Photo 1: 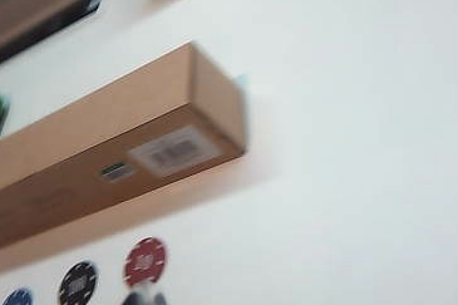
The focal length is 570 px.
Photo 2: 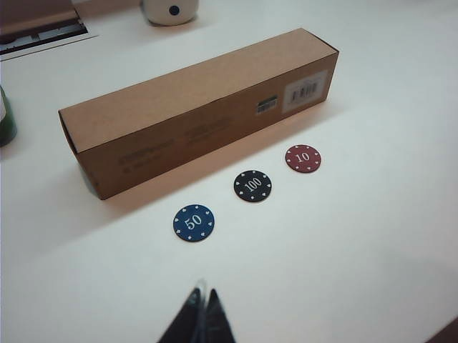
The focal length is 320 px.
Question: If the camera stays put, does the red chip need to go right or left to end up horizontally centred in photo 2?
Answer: left

